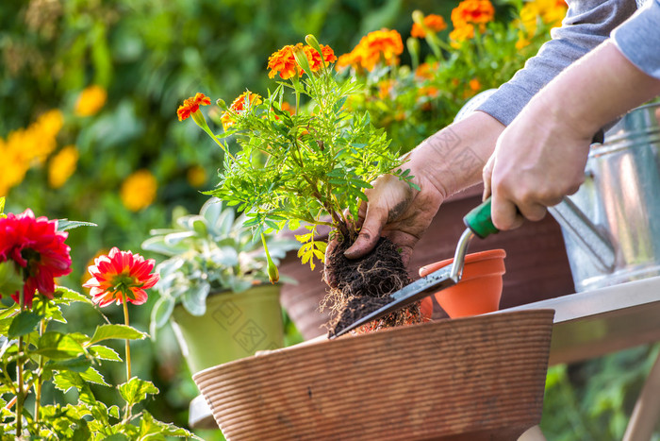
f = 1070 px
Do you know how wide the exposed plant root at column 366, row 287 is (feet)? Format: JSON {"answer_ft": 0.3}
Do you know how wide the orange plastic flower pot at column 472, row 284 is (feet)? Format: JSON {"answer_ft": 0.3}
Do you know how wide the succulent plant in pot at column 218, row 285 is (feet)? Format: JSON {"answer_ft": 0.8}
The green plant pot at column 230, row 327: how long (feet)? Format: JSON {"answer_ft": 0.6}
